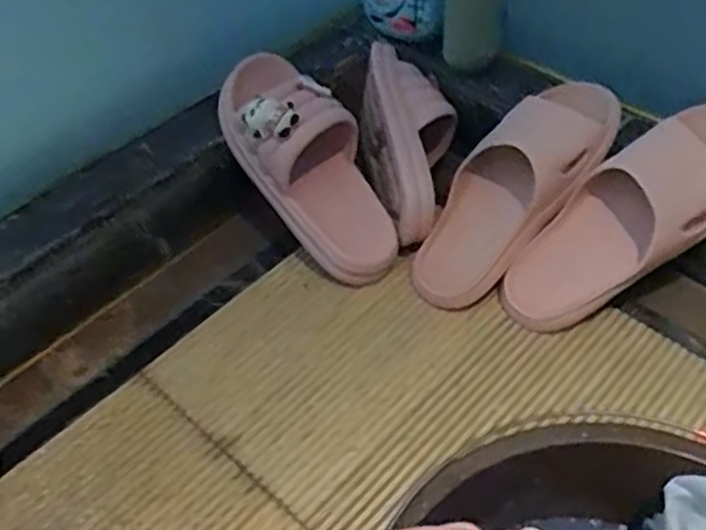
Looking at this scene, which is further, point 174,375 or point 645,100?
point 645,100

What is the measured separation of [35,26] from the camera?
19.98 inches

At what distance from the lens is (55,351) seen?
69.2cm

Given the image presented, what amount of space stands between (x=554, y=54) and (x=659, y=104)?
11.7 cm

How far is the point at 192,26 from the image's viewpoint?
0.67 meters

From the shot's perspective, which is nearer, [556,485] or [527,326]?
[556,485]

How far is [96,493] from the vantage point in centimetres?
60.1

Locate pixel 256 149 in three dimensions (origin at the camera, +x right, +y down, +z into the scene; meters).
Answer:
(-0.089, -0.107, 0.698)

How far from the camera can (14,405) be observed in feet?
2.21

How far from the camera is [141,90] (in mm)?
673

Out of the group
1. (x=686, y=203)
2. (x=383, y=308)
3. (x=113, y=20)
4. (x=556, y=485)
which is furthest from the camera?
(x=383, y=308)

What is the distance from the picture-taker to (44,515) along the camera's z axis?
590 millimetres

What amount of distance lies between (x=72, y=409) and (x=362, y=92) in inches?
17.53

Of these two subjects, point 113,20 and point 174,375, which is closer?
point 113,20

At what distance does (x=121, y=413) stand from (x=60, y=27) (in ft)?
1.04

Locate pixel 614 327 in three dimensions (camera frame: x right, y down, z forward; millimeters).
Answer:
(239, 57, 690)

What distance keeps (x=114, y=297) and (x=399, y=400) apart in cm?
29.0

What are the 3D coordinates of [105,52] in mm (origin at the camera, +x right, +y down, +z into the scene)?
(-197, -169, 601)

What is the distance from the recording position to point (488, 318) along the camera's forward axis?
27.61 inches

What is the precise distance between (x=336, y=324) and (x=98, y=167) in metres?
0.27

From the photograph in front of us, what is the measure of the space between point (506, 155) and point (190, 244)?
32.6 centimetres

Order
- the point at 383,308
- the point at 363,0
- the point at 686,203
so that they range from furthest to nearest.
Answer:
the point at 363,0 → the point at 383,308 → the point at 686,203

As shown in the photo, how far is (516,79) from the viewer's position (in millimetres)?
799
